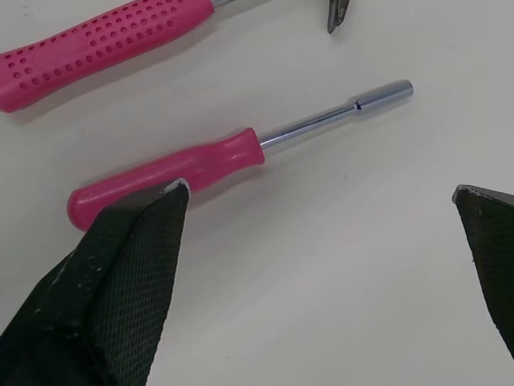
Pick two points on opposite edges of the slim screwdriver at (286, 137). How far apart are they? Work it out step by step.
Real span: about 17.0 cm
Endpoints: (67, 212), (408, 97)
Span in pixels = sqrt((408 - 67)^2 + (212 - 97)^2) = 360 px
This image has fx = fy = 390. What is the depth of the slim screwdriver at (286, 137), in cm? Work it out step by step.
Depth = focal length * real span / span in pixels = 390 * 17.0 / 360 = 18.4 cm
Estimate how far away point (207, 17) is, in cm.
17.7
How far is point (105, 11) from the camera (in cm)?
17.6
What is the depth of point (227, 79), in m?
0.188
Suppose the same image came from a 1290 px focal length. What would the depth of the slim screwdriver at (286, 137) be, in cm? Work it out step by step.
Depth = focal length * real span / span in pixels = 1290 * 17.0 / 360 = 60.9 cm
